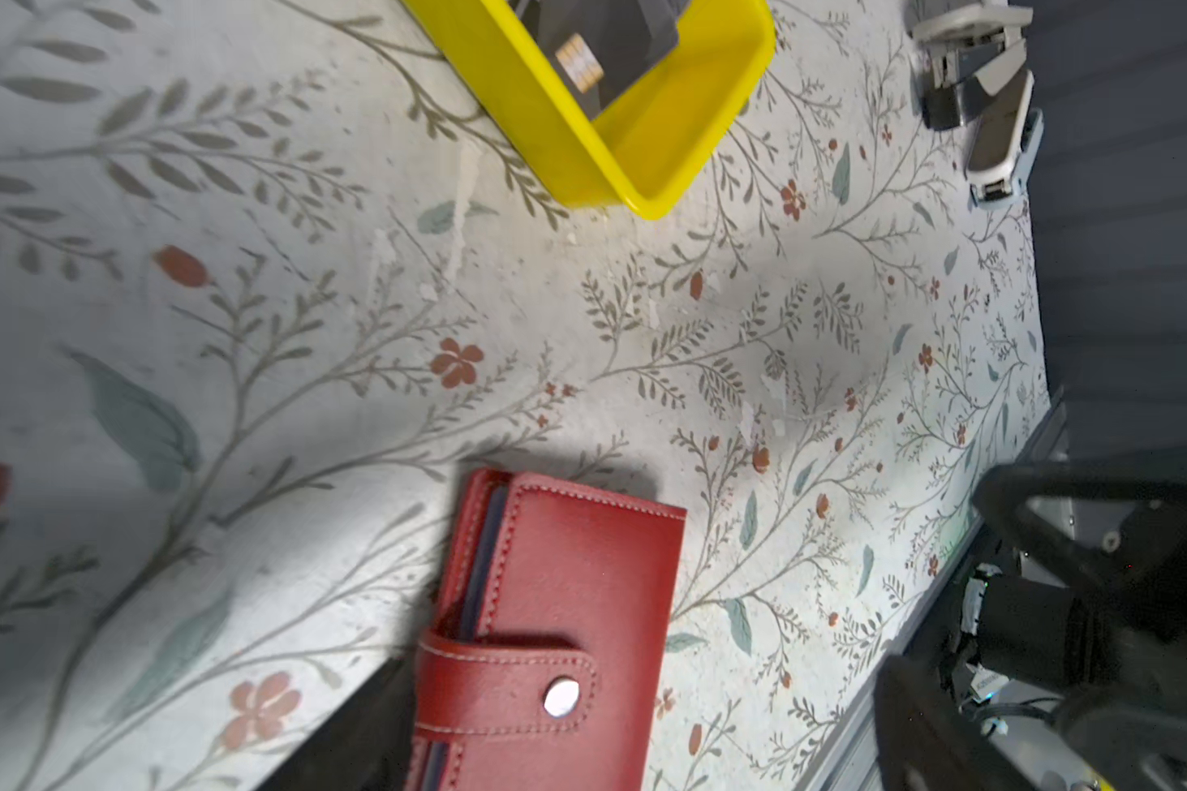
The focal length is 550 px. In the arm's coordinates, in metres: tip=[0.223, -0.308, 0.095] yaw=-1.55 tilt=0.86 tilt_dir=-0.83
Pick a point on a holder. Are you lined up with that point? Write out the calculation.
Holder: pixel (546, 667)
Spot straight below the gripper: (489, 600)
Error right in the image ≈ 0.015 m
Error up in the image ≈ -0.018 m
Image right, in the arm's axes = (cos(yaw), sin(yaw)) = (cos(-1.55), sin(-1.55)) = (0.021, -1.000)
Image up, in the arm's axes = (-sin(yaw), cos(yaw)) = (1.000, 0.021)
Move = error right * image right + error up * image up = 0.015 * (0.021, -1.000) + (-0.018) * (1.000, 0.021) = (-0.018, -0.015) m
New position = tip + move = (0.223, -0.308) + (-0.018, -0.015) = (0.205, -0.323) m
Distance to move = sqrt((-0.018)^2 + (-0.015)^2) = 0.023 m
Lined up (within 0.02 m)? 0.023 >= 0.02, so no
